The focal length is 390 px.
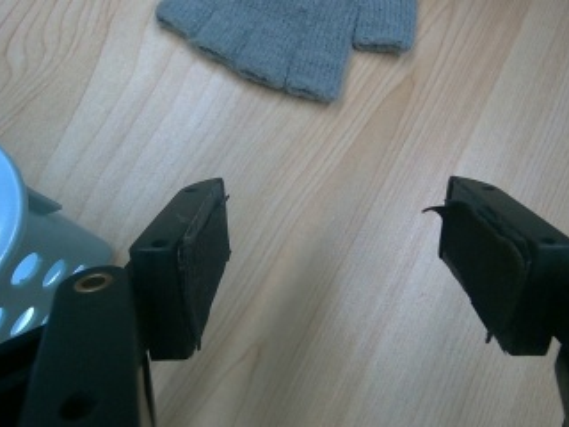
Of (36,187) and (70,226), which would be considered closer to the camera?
(70,226)

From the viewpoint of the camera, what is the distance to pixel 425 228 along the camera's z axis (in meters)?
0.165

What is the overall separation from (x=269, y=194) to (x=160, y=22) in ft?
0.323

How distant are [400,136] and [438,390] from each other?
0.360 feet

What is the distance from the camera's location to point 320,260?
15.9 centimetres

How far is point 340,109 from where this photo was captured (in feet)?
0.580

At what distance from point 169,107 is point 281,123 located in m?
0.050

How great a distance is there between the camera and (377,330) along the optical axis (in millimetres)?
153

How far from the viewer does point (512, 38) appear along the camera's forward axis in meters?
0.193

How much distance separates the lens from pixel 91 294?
0.070 m

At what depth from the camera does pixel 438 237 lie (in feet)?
0.537

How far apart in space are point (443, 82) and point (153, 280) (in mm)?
168

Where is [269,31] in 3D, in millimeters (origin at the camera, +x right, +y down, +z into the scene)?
(-7, -84, 178)

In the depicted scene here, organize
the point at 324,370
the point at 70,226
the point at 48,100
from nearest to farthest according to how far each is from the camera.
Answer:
1. the point at 70,226
2. the point at 324,370
3. the point at 48,100

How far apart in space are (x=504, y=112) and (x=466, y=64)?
31 mm

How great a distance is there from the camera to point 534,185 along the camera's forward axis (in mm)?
172

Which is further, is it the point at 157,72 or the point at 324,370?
the point at 157,72

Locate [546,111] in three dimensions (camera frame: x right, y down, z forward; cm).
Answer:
(13.1, -5.1, 18.3)

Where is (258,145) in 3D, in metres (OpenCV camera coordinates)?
(-0.011, -0.030, 0.170)

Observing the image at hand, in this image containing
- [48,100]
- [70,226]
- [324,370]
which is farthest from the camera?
[48,100]

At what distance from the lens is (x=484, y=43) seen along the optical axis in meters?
0.191

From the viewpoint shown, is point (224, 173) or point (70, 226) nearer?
point (70, 226)

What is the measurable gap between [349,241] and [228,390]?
0.075m
